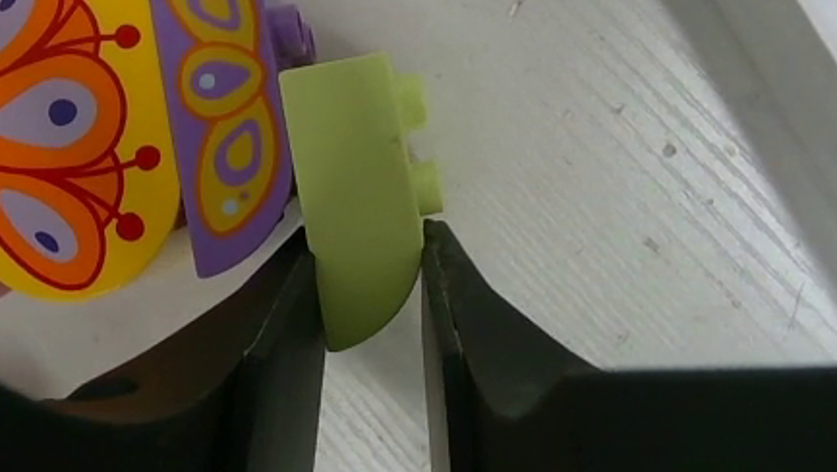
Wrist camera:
(1) If the lime brick located at (352,186) and the purple brick located at (223,88) got mixed up and traded places, where would the lime brick located at (352,186) sit relative to the purple brick located at (223,88) afterward, left or right?
A. left B. right
Solution: A
(2) If the purple brick located at (223,88) and the lime brick located at (352,186) swapped places, on which side of the lime brick located at (352,186) would the purple brick located at (223,88) then be in the image, left or right?
A. right B. left
Solution: A
